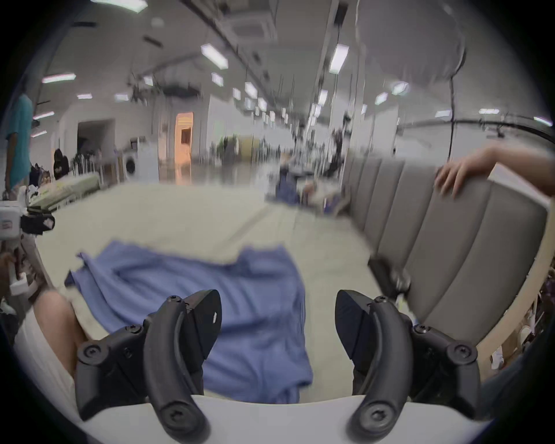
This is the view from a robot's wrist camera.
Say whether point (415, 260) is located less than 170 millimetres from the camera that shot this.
Nope
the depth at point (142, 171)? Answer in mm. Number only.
2320
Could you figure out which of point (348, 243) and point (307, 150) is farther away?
point (307, 150)
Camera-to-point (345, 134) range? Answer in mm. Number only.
2071
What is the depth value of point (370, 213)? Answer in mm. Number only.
625
